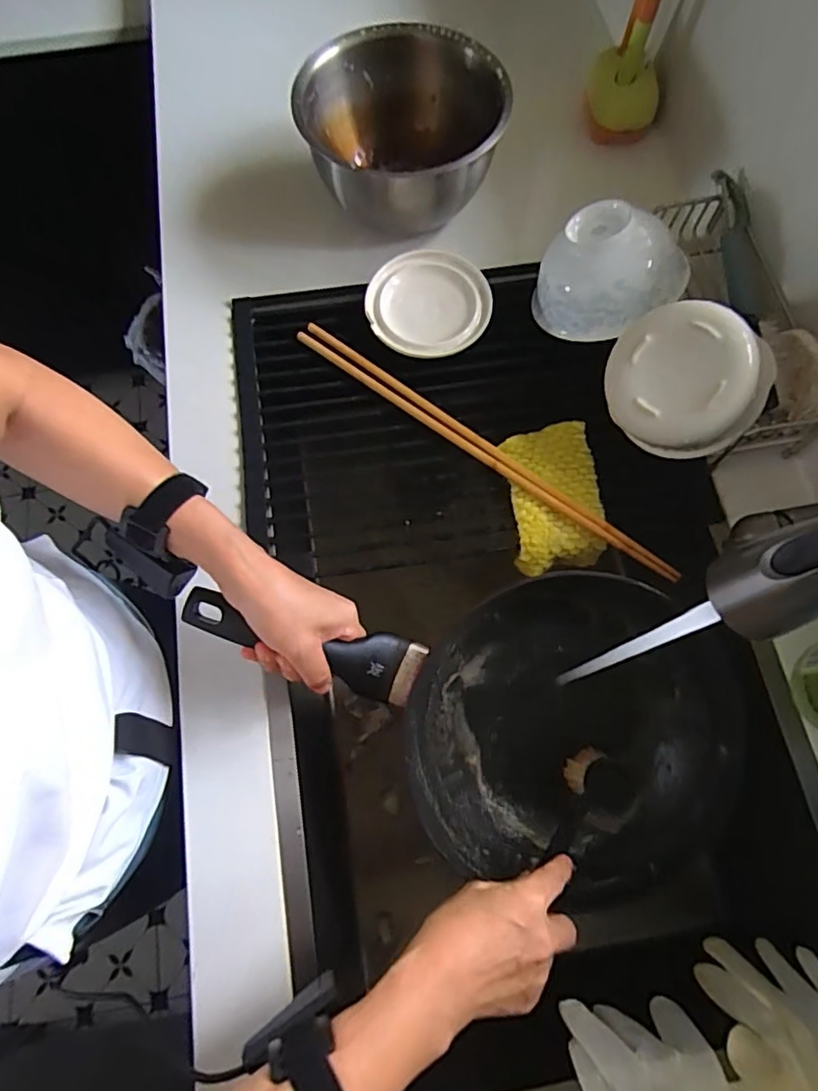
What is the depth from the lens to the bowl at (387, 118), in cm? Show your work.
Edges: (289, 104), (512, 104)
Real size across the line of sight ≈ 24.2 cm
Size in pixels = 512 − 289 = 223 px
Focal length ≈ 580 px
Depth = focal length × real size / size in pixels = 580 × 24.2 / 223 = 62.9 cm
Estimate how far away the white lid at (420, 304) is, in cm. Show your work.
Edges: (363, 307), (493, 307)
Real size across the line of sight ≈ 13.3 cm
Size in pixels = 493 − 363 = 130 px
Depth = focal length × real size / size in pixels = 580 × 13.3 / 130 = 59.3 cm
